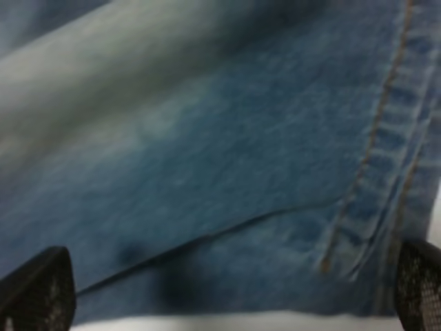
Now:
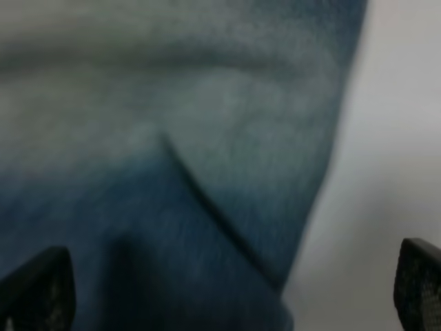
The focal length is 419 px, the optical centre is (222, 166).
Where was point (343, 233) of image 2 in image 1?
out of view
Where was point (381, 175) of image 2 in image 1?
out of view
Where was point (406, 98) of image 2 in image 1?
out of view
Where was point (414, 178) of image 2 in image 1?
out of view
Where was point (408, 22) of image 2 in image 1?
out of view
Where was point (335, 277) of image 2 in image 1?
out of view
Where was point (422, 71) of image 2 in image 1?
out of view
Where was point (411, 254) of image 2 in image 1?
on the gripper
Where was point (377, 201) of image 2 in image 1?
out of view
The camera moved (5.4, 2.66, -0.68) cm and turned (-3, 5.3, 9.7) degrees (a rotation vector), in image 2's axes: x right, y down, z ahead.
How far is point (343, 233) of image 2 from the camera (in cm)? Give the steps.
In image 1: out of view, so can't triangulate
Depth ~ 24.2 cm
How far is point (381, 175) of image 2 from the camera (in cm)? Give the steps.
In image 1: out of view, so can't triangulate
Depth ~ 24.1 cm
